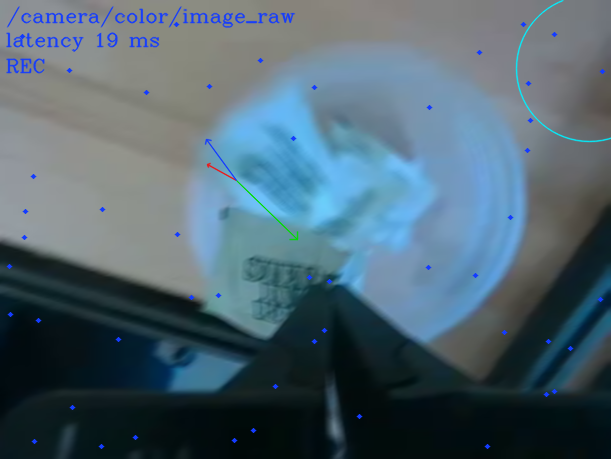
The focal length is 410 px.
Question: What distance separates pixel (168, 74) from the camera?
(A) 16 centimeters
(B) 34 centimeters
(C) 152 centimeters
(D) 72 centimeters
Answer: (A)

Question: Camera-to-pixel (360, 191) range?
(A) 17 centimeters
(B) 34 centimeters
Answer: (A)

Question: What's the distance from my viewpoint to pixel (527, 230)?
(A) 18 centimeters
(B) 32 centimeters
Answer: (A)

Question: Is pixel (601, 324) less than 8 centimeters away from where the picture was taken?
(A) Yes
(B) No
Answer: (B)

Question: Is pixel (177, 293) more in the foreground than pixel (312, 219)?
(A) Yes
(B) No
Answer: (B)

